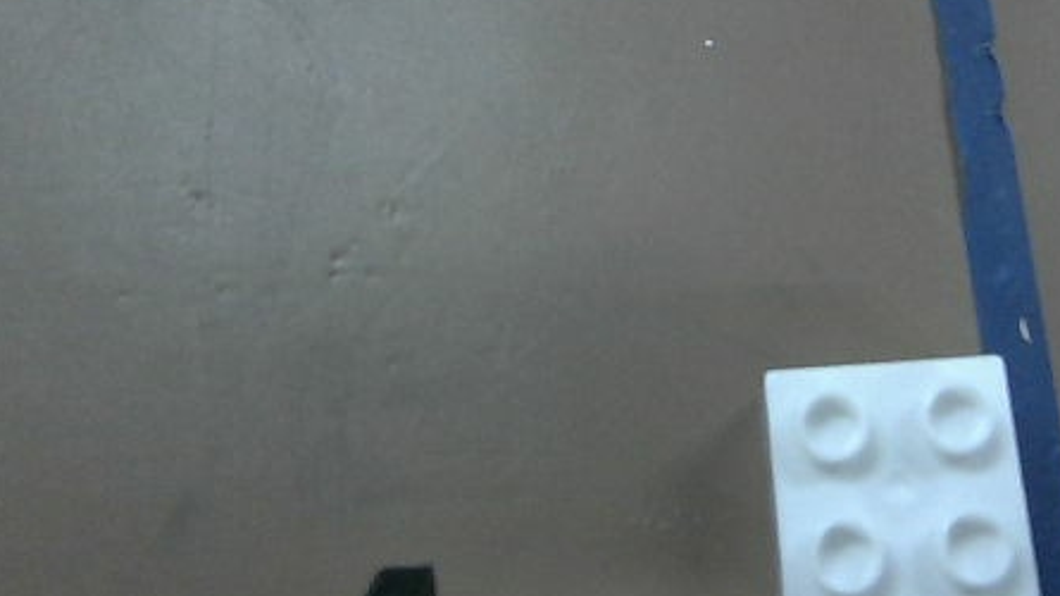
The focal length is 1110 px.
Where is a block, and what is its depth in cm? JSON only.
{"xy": [896, 466], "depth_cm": 14.3}
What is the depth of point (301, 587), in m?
0.159
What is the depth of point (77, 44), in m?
0.187
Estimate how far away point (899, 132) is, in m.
0.179
